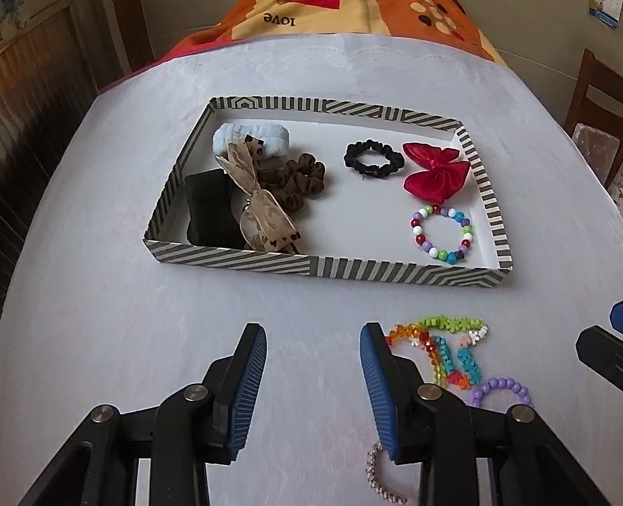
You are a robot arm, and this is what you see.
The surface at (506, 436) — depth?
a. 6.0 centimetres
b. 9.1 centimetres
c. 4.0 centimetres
a
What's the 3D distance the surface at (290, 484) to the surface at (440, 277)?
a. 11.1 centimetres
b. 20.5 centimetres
b
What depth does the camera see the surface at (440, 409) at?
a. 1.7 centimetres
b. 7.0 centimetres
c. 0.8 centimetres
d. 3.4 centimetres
b
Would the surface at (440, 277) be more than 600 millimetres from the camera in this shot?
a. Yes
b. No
b
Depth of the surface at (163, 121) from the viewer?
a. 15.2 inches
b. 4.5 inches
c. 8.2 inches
a
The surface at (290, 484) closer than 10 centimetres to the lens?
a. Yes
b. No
b
